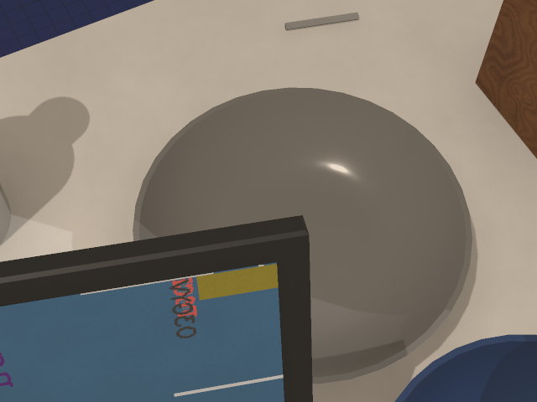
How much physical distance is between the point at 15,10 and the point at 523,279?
1367mm

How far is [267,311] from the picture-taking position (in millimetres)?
252

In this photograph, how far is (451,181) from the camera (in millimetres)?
463

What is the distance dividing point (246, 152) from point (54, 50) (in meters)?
0.142

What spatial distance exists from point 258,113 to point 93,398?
0.843 ft

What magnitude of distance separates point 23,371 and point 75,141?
0.277 metres

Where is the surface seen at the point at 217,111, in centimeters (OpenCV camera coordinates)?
(-2.7, -4.8, 48.3)

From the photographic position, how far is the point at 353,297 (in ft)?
1.509

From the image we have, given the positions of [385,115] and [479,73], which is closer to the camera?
[385,115]

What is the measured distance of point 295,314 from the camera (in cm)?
25.5

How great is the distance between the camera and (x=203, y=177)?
0.483 m

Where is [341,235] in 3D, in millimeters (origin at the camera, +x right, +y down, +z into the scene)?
(39, 18, 478)

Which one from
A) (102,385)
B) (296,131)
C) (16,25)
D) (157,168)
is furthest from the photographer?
(16,25)

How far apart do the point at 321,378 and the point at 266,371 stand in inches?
5.70

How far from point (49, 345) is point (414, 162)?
0.912ft

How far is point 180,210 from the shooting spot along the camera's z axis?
1.548 ft

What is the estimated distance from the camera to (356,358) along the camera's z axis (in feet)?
1.398

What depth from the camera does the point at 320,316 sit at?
0.455m

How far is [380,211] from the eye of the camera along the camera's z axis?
485 millimetres

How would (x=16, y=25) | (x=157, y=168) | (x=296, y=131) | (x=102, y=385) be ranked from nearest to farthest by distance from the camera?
(x=102, y=385) → (x=157, y=168) → (x=296, y=131) → (x=16, y=25)

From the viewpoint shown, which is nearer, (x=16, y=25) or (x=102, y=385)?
(x=102, y=385)

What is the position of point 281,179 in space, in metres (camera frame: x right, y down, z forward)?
(0.007, -0.012, 0.496)

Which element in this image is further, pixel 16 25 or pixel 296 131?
pixel 16 25
